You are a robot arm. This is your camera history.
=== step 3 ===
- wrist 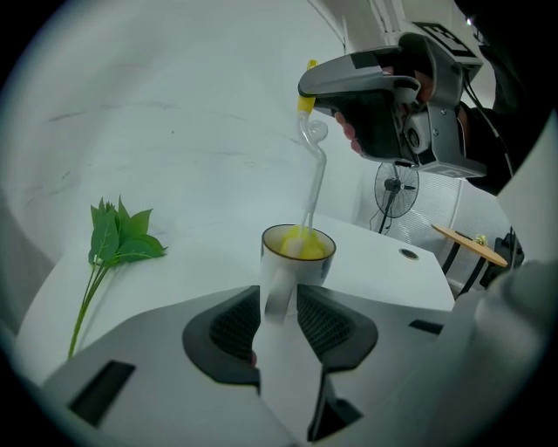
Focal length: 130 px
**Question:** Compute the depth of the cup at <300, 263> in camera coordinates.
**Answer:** 11.2 centimetres

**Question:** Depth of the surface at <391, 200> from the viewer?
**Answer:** 132.5 centimetres

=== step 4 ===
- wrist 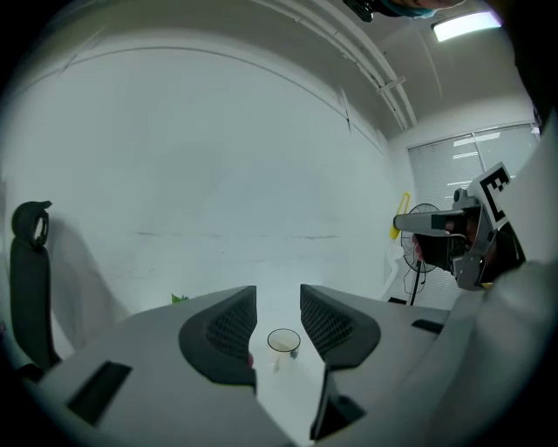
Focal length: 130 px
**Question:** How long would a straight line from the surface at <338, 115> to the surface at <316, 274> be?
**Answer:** 136.1 centimetres

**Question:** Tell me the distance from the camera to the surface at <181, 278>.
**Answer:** 41.2 centimetres

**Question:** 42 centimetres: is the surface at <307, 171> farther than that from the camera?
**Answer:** yes

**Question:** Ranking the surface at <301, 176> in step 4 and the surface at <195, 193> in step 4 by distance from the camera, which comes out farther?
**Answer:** the surface at <301, 176> in step 4

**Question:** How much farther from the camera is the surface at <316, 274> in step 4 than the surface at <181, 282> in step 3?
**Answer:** 55.3 centimetres

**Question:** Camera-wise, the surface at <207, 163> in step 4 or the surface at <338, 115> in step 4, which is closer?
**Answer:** the surface at <207, 163> in step 4

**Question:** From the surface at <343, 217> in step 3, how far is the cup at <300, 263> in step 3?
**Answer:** 133.0 centimetres

